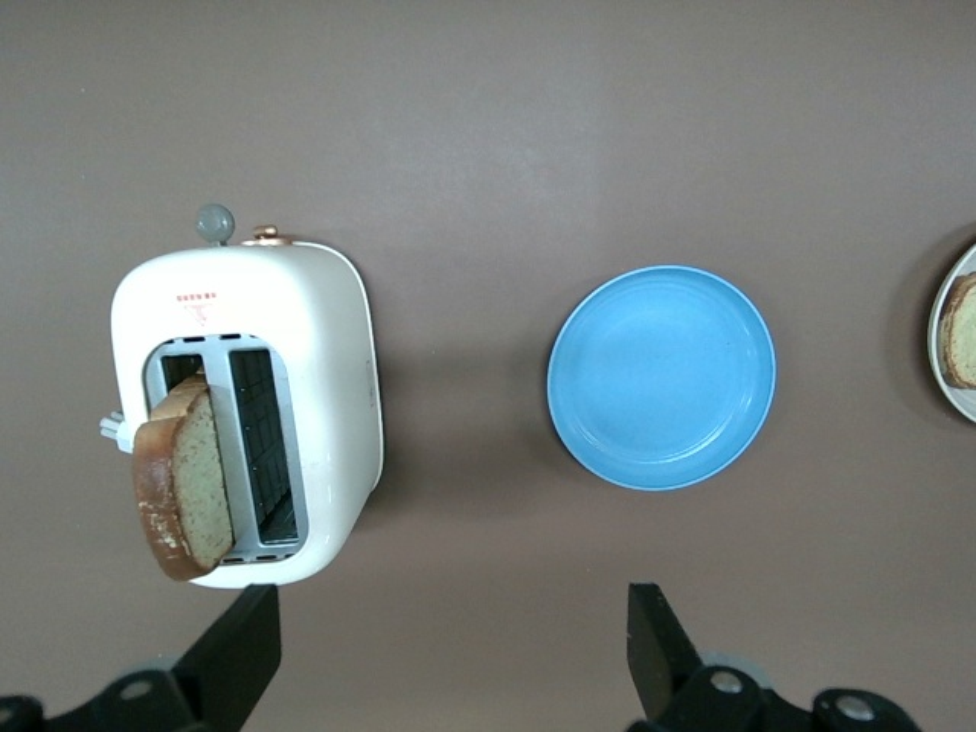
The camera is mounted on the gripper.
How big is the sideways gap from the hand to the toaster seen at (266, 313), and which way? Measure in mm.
left 125 mm

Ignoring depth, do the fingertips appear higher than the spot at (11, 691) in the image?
yep

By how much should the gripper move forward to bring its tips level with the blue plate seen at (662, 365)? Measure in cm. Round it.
about 36 cm

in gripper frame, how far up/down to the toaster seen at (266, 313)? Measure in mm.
up 81 mm

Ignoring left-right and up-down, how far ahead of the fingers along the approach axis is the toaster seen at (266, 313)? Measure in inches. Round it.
about 8 in

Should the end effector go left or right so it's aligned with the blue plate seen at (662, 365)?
right

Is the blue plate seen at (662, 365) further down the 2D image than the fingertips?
nope

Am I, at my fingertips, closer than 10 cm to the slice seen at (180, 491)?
nope

